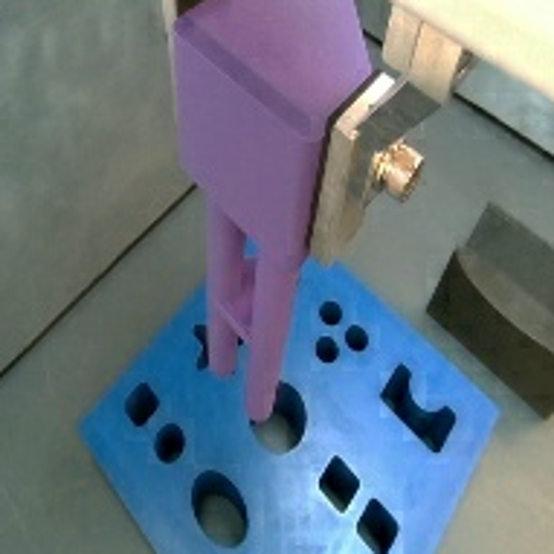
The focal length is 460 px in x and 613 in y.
Along the camera's viewing axis, the blue block at x=308, y=480 is 32.8 centimeters out.
The distance separating the blue block at x=308, y=480 and the spot at x=143, y=343 is roughly 18.3 centimeters.
Between the spot at x=7, y=178 and the spot at x=349, y=88, the distance is 34.3 centimeters.
The straight-line distance between the spot at x=39, y=279 and the spot at x=114, y=552 is 19.3 centimeters.
From the viewpoint of this photo, the spot at x=349, y=88 is 13.4 centimeters away.
From the viewpoint of this photo, the spot at x=7, y=178 is 36.6 centimeters away.
